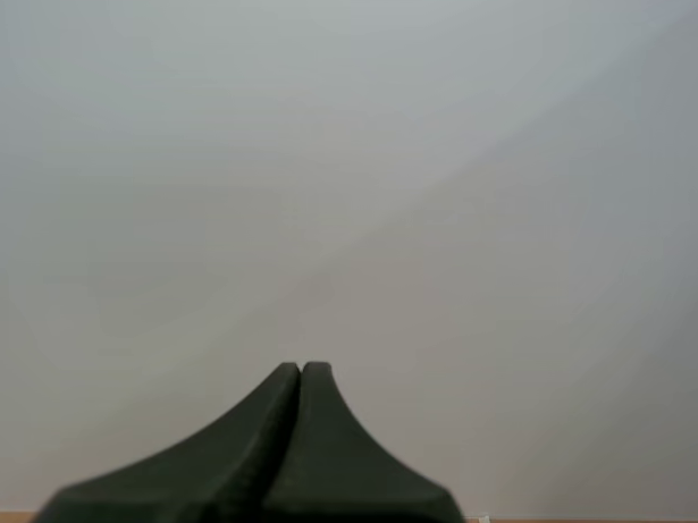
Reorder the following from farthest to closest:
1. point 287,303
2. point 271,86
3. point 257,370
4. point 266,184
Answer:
point 257,370
point 287,303
point 266,184
point 271,86

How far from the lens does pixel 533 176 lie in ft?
1.114

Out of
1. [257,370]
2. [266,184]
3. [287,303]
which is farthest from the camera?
[257,370]

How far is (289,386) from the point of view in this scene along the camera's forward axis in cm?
10.3

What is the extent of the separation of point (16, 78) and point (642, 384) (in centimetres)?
58.9

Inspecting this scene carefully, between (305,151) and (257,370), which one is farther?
(257,370)

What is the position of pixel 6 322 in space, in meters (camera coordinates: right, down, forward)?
(-0.308, 0.055, 0.394)

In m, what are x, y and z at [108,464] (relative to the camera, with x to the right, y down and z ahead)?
(-0.259, 0.218, 0.470)

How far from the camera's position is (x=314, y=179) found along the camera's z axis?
342 millimetres

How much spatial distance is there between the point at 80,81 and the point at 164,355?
0.238m

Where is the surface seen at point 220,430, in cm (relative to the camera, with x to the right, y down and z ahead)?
(-2.2, 2.9, 7.5)

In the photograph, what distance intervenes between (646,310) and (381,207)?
25.8 cm

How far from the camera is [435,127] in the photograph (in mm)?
326

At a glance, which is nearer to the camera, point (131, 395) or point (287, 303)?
point (287, 303)

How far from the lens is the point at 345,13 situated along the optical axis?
0.299m

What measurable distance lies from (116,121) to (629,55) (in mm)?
373

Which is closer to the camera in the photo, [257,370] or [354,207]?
[354,207]

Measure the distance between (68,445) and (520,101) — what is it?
0.538 m

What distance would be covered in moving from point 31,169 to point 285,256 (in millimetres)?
205

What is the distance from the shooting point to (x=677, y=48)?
0.999 ft

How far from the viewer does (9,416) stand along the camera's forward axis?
1.446 feet

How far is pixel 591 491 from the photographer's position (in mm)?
478

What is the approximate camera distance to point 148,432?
0.449m
